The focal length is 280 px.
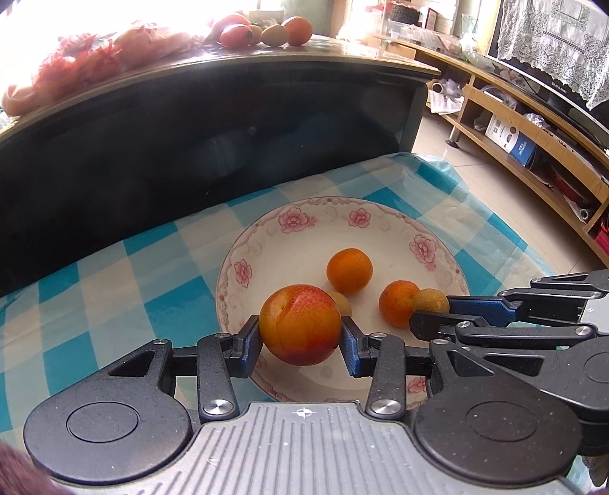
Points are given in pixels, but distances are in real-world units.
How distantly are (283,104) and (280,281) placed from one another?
15.5 centimetres

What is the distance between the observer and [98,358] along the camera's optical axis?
0.158 meters

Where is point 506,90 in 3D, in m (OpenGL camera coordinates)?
(0.722, 0.609, -0.695)

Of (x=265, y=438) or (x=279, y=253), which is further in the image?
(x=279, y=253)

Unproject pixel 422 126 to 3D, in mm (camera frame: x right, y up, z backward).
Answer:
(539, 615, -1139)

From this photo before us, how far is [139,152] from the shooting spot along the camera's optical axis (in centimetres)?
19.0

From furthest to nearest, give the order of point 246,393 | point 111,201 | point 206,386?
point 111,201
point 246,393
point 206,386

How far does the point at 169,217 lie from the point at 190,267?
0.204ft

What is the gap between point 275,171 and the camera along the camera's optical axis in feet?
0.904

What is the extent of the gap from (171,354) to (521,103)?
1175 mm

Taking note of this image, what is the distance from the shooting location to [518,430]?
0.138 ft

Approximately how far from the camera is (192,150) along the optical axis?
0.215m

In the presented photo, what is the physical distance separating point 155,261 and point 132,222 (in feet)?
0.154

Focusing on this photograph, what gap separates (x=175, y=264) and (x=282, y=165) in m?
0.142

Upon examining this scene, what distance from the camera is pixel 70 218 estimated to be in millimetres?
186

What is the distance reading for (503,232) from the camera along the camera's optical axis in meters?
0.252

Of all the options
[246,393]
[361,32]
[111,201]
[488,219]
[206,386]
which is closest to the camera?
[206,386]

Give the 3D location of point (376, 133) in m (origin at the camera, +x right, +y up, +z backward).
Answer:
(0.083, 0.149, -0.306)

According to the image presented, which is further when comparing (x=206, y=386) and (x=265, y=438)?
(x=206, y=386)

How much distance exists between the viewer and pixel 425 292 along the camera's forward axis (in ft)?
0.538

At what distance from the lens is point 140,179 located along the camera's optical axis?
0.206m

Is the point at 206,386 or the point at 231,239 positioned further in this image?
the point at 231,239

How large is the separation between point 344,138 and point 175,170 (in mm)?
179
